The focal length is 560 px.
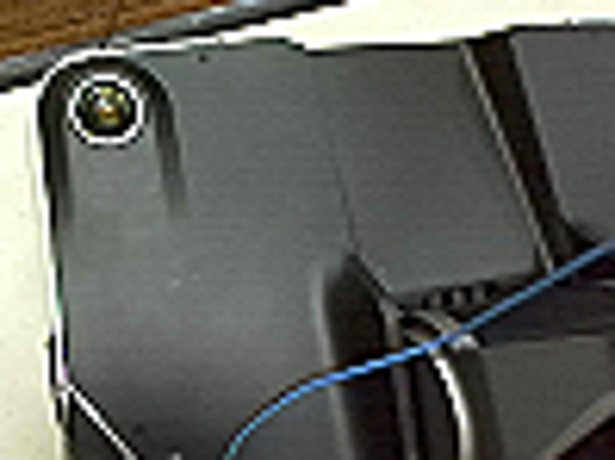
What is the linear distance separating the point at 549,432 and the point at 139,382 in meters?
0.259

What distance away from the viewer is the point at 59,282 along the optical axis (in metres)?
0.389

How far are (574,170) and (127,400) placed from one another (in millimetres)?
434

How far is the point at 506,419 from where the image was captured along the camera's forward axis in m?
0.330

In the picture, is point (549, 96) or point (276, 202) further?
point (549, 96)

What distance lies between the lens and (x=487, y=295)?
508 mm

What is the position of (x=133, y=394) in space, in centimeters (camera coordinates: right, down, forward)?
(-12.3, 11.6, 38.4)

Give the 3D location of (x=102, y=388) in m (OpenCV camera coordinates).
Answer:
(-0.144, 0.111, 0.381)

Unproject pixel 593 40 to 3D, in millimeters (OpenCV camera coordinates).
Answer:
(273, -183, 577)

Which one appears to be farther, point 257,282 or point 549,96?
point 549,96

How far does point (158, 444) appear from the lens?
14.89 inches

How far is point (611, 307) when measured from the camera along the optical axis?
0.386 m

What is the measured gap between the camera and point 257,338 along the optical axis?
0.410 meters

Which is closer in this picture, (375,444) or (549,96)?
(375,444)

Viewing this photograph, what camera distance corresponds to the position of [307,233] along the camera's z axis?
0.441 m

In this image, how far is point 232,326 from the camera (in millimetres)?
410

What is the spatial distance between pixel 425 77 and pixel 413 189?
117 millimetres

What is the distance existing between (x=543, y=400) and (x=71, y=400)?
296 mm

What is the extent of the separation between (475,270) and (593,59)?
0.796 feet

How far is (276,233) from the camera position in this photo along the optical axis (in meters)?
0.436

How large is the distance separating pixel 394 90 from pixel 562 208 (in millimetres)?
184
